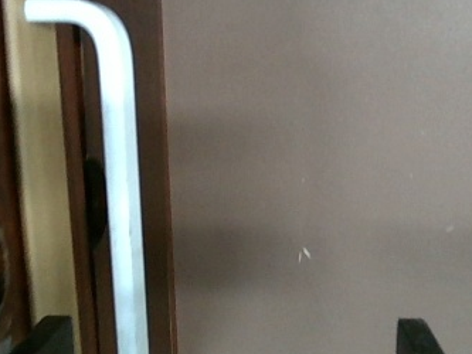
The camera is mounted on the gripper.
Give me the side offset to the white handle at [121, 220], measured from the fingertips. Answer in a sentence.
To line the gripper up with the white handle at [121, 220], it needs to move 1.5 inches to the left.

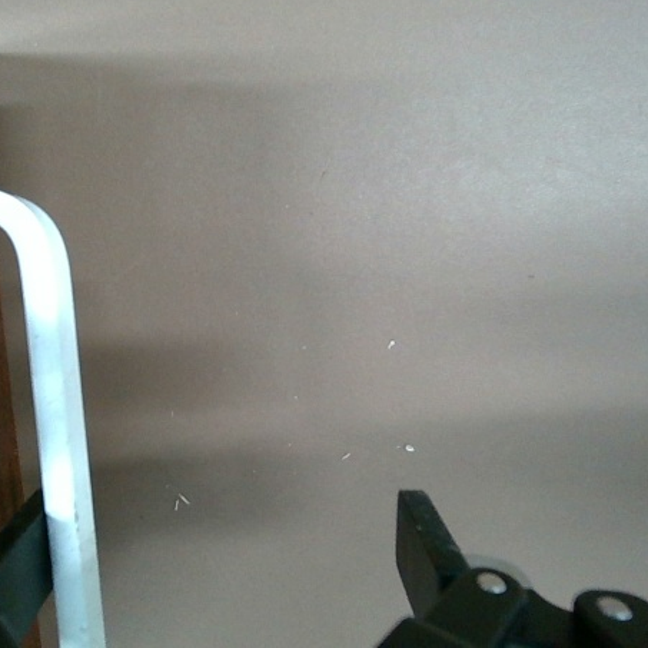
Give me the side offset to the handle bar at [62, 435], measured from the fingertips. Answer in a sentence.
To line the gripper up with the handle bar at [62, 435], it needs to move 1.5 inches to the left.

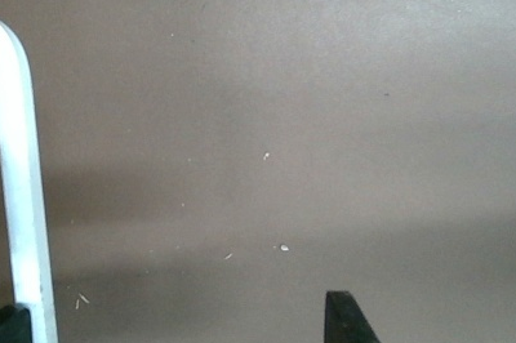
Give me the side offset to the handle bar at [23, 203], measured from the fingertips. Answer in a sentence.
To line the gripper up with the handle bar at [23, 203], it needs to move 1.6 inches to the left.

